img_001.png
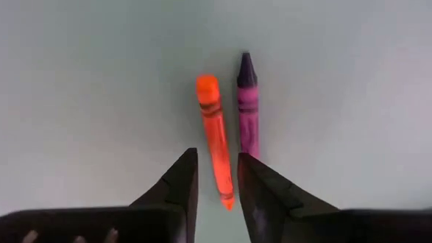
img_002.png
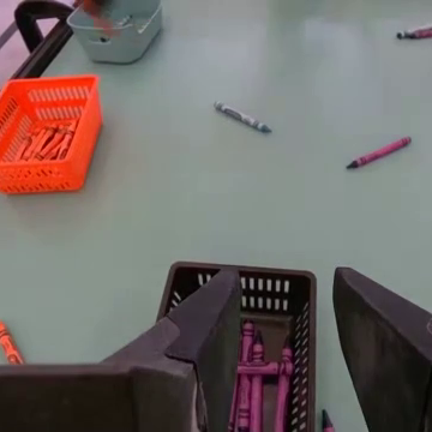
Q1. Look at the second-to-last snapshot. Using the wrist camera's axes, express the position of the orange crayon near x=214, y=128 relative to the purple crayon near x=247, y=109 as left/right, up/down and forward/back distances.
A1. left by 15 millimetres, then down by 9 millimetres, then forward by 1 millimetre

